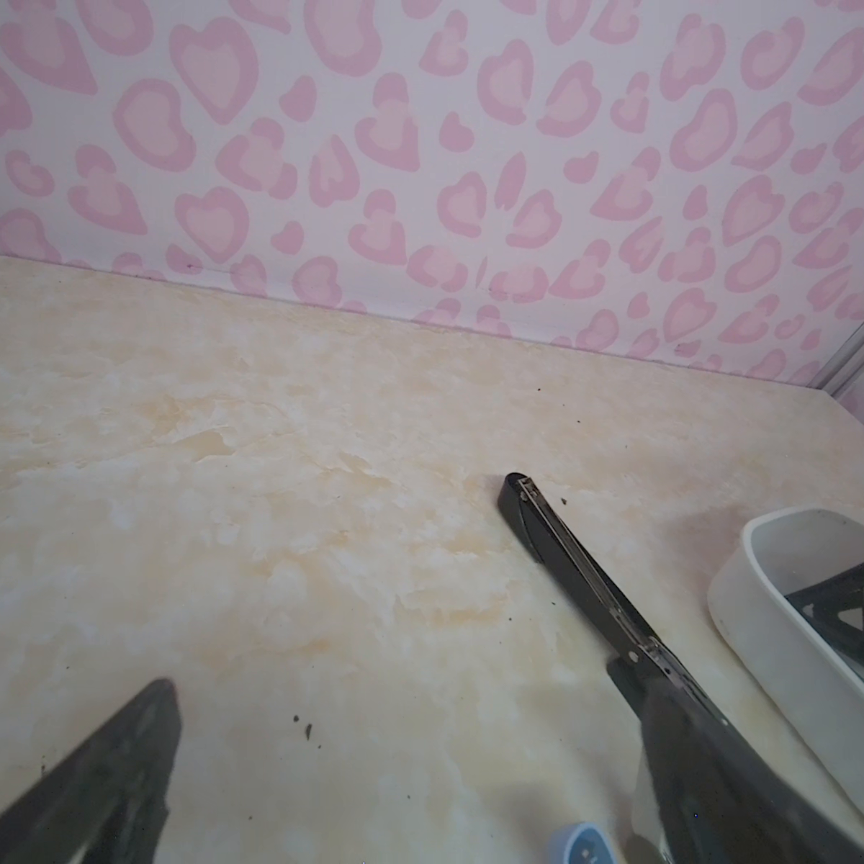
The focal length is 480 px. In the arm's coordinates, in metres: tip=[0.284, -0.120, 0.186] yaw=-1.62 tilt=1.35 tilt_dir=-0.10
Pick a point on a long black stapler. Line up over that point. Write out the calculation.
Long black stapler: at (572, 561)
Where the gripper would land: below the image
Offset right in the image ~ 0.160 m
Offset up in the image ~ 0.166 m
Image right, in the arm's axes = (cos(yaw), sin(yaw)) = (cos(-1.62), sin(-1.62)) = (-0.049, -0.999)
Image up, in the arm's axes = (-sin(yaw), cos(yaw)) = (0.999, -0.049)
Move = offset right * image right + offset up * image up = 0.160 * (-0.049, -0.999) + 0.166 * (0.999, -0.049) = (0.158, -0.168) m
New position = tip + move = (0.284, -0.120) + (0.158, -0.168) = (0.442, -0.288) m
Length of the move = sqrt(0.158**2 + (-0.168)**2) = 0.231 m
Lined up before the move (within 0.02 m)? 0.231 >= 0.02, so no
